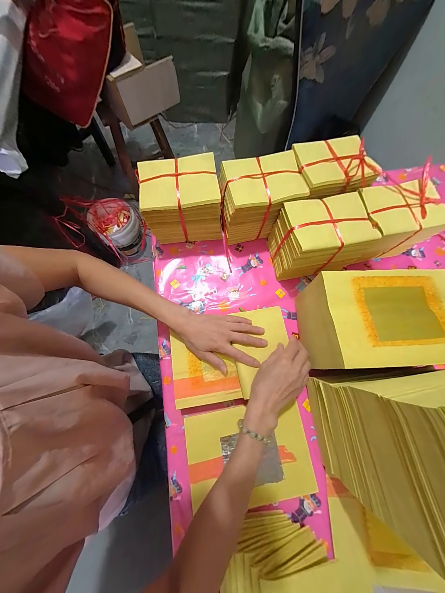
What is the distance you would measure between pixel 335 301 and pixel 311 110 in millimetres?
1008

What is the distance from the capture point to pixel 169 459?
0.380 m

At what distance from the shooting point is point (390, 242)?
1.340 feet

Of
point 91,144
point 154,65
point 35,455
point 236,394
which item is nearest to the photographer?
point 35,455

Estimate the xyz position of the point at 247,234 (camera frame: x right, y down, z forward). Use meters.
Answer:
(0.063, -0.155, 0.492)

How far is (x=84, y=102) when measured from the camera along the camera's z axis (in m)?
0.859

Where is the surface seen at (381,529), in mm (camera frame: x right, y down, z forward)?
(289, 424, 359)

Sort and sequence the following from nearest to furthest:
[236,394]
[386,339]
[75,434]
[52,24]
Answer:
[75,434] < [386,339] < [236,394] < [52,24]

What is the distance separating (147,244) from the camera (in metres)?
1.317

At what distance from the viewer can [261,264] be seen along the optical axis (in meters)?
0.509

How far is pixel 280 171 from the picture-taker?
416mm

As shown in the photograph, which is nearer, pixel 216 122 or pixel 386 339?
pixel 386 339

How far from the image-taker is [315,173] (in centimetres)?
43.2

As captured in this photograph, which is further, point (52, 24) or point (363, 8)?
point (52, 24)

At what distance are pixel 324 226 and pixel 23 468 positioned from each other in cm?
51.1

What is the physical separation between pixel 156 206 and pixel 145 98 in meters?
1.207

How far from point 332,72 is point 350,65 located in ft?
0.211

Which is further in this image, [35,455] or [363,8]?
[363,8]

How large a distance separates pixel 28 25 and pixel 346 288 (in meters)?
1.432

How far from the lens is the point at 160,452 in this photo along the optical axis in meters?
0.515

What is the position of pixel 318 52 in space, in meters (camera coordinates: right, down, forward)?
(0.337, -0.853, 0.692)

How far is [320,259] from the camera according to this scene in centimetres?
41.2

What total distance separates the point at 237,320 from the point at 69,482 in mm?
303
